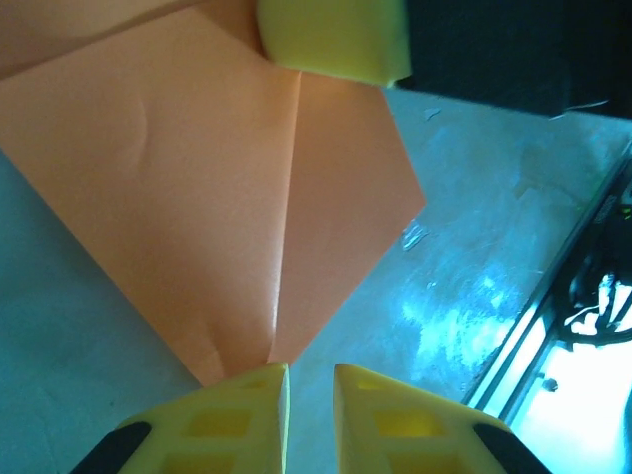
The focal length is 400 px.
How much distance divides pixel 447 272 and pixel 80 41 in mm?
155

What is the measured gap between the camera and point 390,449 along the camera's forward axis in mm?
59

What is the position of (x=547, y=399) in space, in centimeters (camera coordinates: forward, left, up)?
(28.6, -16.9, -11.8)

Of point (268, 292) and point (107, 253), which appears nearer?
point (107, 253)

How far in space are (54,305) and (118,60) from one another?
0.172 ft

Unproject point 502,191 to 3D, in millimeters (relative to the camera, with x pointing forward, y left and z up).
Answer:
(203, -96, 23)

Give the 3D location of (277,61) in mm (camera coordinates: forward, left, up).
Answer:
(99, 10, 44)

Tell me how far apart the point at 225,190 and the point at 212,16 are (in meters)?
0.04

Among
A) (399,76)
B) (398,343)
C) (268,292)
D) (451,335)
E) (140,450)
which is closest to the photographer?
(140,450)

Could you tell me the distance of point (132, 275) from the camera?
8.8 centimetres

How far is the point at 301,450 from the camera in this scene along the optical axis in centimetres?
12.9

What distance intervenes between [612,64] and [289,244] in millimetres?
86

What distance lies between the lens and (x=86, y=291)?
0.269 feet

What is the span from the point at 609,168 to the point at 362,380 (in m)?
0.34

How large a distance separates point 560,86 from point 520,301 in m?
0.18

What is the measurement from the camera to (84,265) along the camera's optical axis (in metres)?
0.08

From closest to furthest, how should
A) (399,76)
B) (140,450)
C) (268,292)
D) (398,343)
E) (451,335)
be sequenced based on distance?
(140,450), (399,76), (268,292), (398,343), (451,335)

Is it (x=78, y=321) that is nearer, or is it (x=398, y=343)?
(x=78, y=321)

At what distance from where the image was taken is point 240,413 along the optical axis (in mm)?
71

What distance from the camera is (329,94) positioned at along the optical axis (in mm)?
120

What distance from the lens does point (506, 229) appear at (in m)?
0.21

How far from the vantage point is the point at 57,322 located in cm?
7.9
